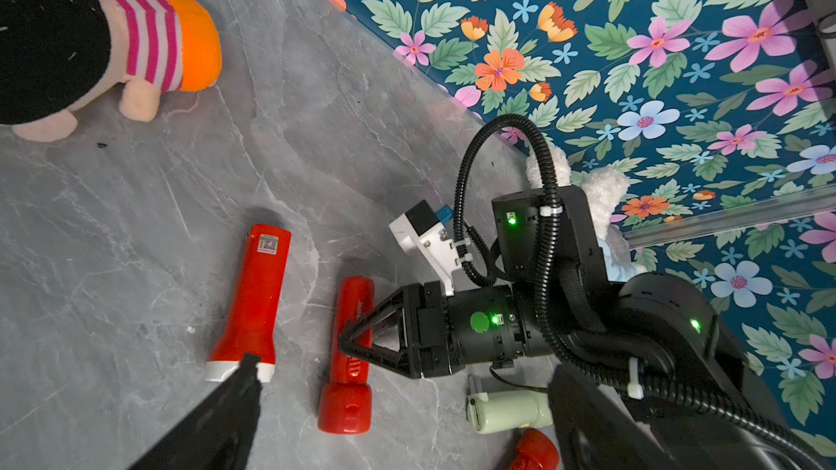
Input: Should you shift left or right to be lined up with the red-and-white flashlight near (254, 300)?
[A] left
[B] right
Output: A
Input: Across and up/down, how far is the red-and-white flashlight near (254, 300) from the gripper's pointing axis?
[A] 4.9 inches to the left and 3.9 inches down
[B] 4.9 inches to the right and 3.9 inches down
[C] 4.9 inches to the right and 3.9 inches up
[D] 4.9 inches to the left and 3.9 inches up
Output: A
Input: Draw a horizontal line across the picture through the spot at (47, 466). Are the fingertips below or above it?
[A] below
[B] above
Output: B
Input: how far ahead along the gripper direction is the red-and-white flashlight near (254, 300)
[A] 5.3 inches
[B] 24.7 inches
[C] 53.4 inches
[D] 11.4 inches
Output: A
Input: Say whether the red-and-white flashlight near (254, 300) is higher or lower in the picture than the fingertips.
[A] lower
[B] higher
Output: B
